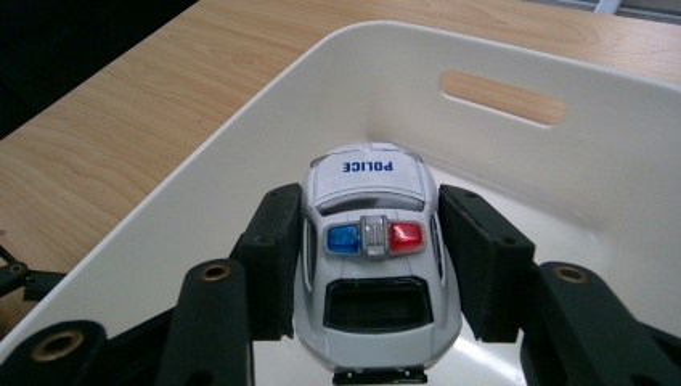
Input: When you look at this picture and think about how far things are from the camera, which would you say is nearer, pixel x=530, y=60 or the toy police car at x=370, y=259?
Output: toy police car at x=370, y=259
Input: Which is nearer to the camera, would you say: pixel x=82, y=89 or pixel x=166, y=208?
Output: pixel x=166, y=208
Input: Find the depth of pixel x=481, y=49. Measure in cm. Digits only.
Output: 18.8
